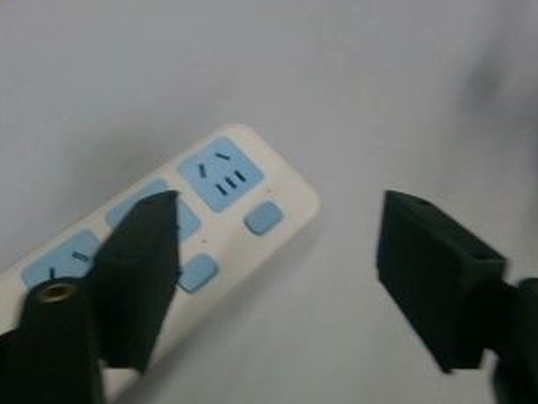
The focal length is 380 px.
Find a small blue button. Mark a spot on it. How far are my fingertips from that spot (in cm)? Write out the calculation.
Where the fingertips would meet: pixel (278, 219), depth ≈ 11.4 cm
Small blue button: pixel (266, 215), depth ≈ 18.8 cm
Ahead = object depth - fingertip depth = 18.8 - 11.4 = 7.4 cm
Right of the fingertips ≈ 0.0 cm
Down from the fingertips ≈ 0.3 cm
Straight-line distance = sqrt(ahead^2 + right^2 + down^2) = sqrt(7.4^2 + 0.0^2 + 0.3^2) = 7.4 cm
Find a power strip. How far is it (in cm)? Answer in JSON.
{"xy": [247, 200], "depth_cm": 19.1}
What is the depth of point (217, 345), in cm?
18.7
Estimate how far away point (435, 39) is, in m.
0.305
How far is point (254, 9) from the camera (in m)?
0.297
